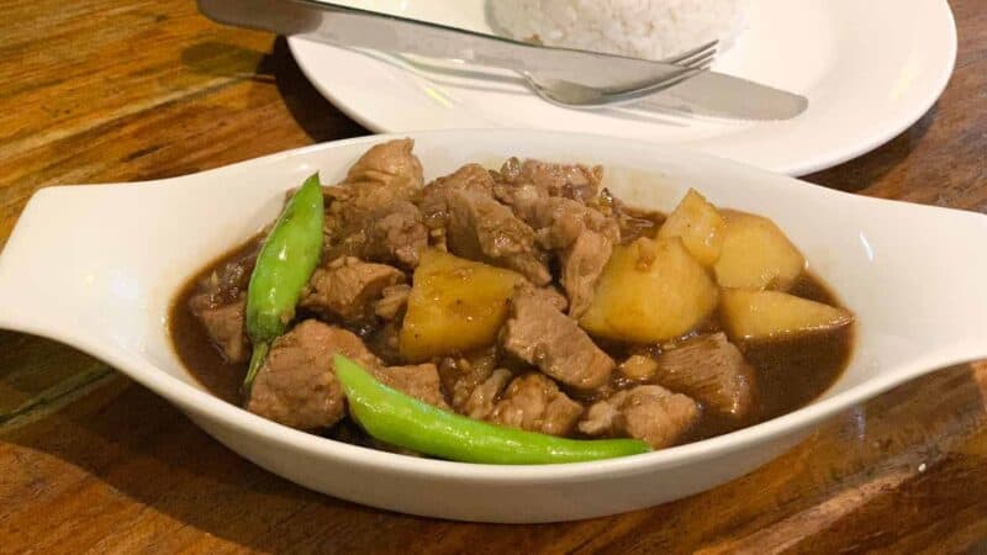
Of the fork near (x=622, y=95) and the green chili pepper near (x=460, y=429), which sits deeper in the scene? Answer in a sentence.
My answer is the fork.
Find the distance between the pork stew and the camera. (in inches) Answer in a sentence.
It's 14.0 inches away.
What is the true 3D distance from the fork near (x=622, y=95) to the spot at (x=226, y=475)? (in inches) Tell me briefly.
9.0 inches or so.
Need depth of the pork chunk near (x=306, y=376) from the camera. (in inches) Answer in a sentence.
The camera is 13.4 inches from the pork chunk near (x=306, y=376).
